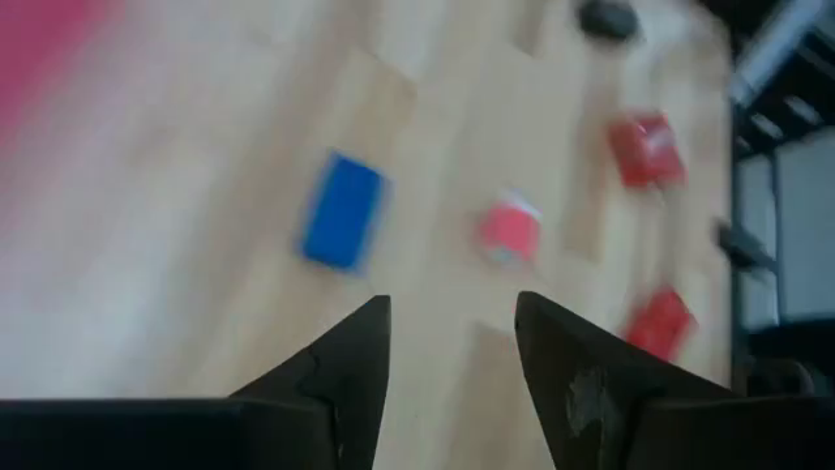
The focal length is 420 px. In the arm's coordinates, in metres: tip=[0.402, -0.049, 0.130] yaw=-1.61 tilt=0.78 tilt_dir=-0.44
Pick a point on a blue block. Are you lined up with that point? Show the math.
Blue block: pixel (337, 234)
Spot straight below the gripper: (345, 356)
Offset right in the image: about -0.013 m
Offset up in the image: about 0.064 m
Image right, in the arm's axes = (cos(yaw), sin(yaw)) = (cos(-1.61), sin(-1.61)) = (-0.039, -0.999)
Image up, in the arm's axes = (-sin(yaw), cos(yaw)) = (0.999, -0.039)
Move = offset right * image right + offset up * image up = -0.013 * (-0.039, -0.999) + 0.064 * (0.999, -0.039) = (0.064, 0.010) m
Goal = tip + move = (0.402, -0.049) + (0.064, 0.010) = (0.466, -0.039) m
Length of the move = sqrt(0.064^2 + 0.010^2) = 0.065 m
Lined up (within 0.02 m)? 0.065 >= 0.02, so no
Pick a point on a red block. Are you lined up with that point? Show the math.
Red block: pixel (642, 139)
Spot straight below the gripper: (345, 356)
Offset right in the image: about 0.227 m
Offset up in the image: about 0.176 m
Image right, in the arm's axes = (cos(yaw), sin(yaw)) = (cos(-1.61), sin(-1.61)) = (-0.039, -0.999)
Image up, in the arm's axes = (-sin(yaw), cos(yaw)) = (0.999, -0.039)
Move = offset right * image right + offset up * image up = 0.227 * (-0.039, -0.999) + 0.176 * (0.999, -0.039) = (0.167, -0.234) m
Goal = tip + move = (0.402, -0.049) + (0.167, -0.234) = (0.569, -0.283) m
Length of the move = sqrt(0.167^2 + (-0.234)^2) = 0.287 m
Lined up (within 0.02 m)? 0.287 >= 0.02, so no
